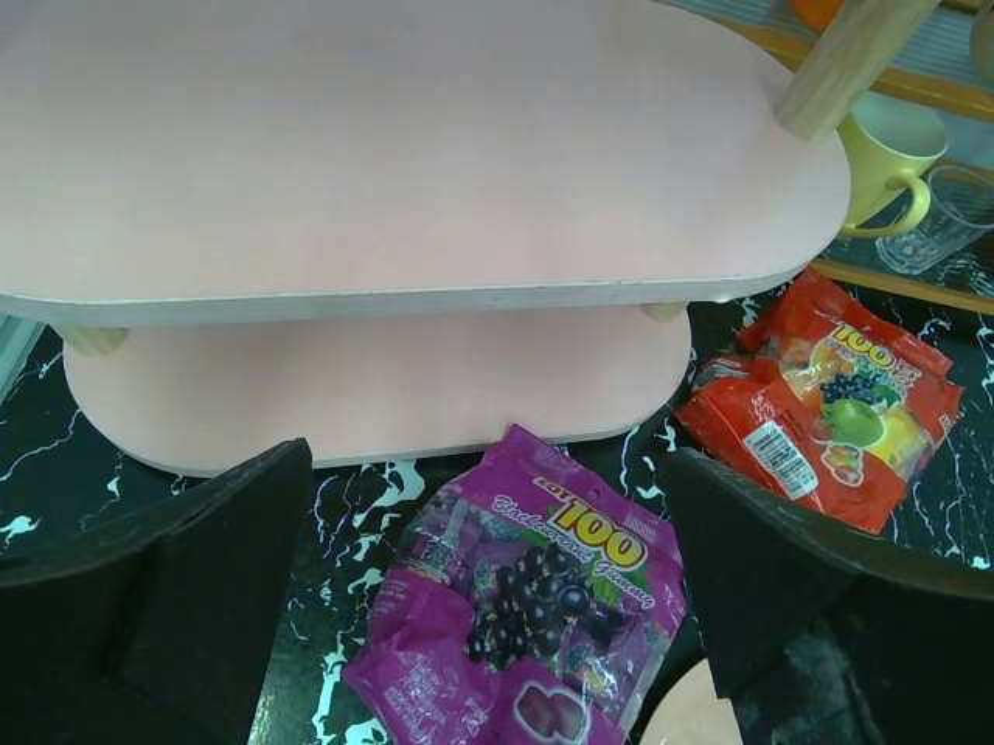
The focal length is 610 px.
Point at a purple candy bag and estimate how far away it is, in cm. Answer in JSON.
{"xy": [530, 609], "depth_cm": 28.9}
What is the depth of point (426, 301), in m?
0.211
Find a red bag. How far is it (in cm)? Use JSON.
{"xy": [844, 404], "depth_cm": 39.9}
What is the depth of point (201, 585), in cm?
9.0
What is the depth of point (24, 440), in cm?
34.1
